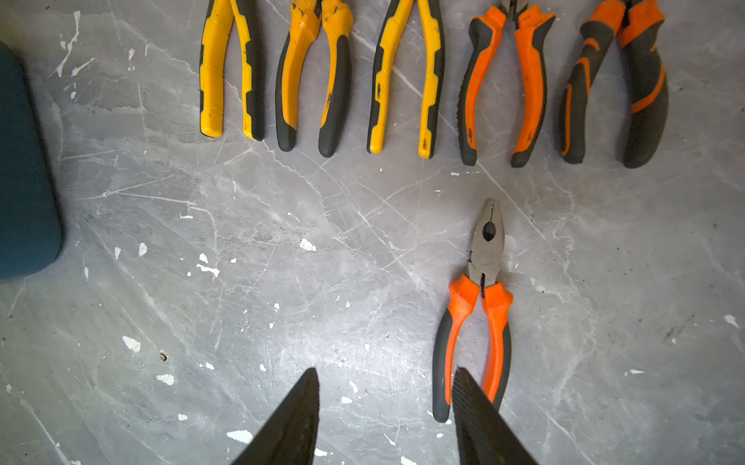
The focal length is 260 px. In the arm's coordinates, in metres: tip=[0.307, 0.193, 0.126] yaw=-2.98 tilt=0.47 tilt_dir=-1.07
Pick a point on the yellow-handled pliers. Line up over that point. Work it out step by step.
Yellow-handled pliers: at (213, 39)
Spot straight below the gripper: (405, 297)
Error right in the picture ≈ -0.156 m
Error up in the picture ≈ 0.195 m
Picture right, in the arm's axes = (cos(yaw), sin(yaw)) = (cos(-2.98), sin(-2.98)) = (-0.987, -0.161)
Picture up, in the arm's axes = (-sin(yaw), cos(yaw)) = (0.161, -0.987)
Move = error right · picture right + error up · picture up = -0.156 · (-0.987, -0.161) + 0.195 · (0.161, -0.987) = (0.185, -0.167) m
Goal = tip + move = (0.307, 0.193) + (0.185, -0.167) = (0.492, 0.026) m
Distance to move = √(0.185² + (-0.167)²) = 0.249 m
Lined up already (within 0.02 m)? 0.249 ≥ 0.02, so no
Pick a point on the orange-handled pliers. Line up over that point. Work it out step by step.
Orange-handled pliers: at (487, 244)
Spot straight below the gripper: (405, 297)
Error right in the picture ≈ 0.059 m
Error up in the picture ≈ 0.042 m
Picture right, in the arm's axes = (cos(yaw), sin(yaw)) = (cos(-2.98), sin(-2.98)) = (-0.987, -0.161)
Picture up, in the arm's axes = (-sin(yaw), cos(yaw)) = (0.161, -0.987)
Move = error right · picture right + error up · picture up = 0.059 · (-0.987, -0.161) + 0.042 · (0.161, -0.987) = (-0.051, -0.051) m
Goal = tip + move = (0.307, 0.193) + (-0.051, -0.051) = (0.256, 0.142) m
Distance to move = √((-0.051)² + (-0.051)²) = 0.072 m
Lined up already (within 0.02 m)? 0.072 ≥ 0.02, so no
